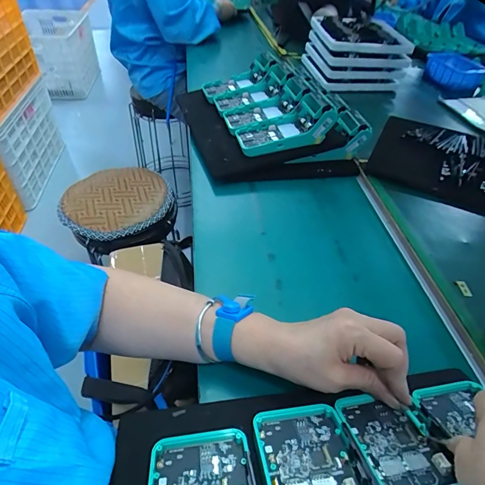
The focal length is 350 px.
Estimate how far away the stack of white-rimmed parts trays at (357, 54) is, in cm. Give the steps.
Opposite edges: (303, 54), (411, 54)
Real size ≈ 29.3 cm
Size in the image = 411 - 303 = 108 px
Distance from the camera = focal length × real size / size in the image = 350 × 29.3 / 108 = 95.0 cm
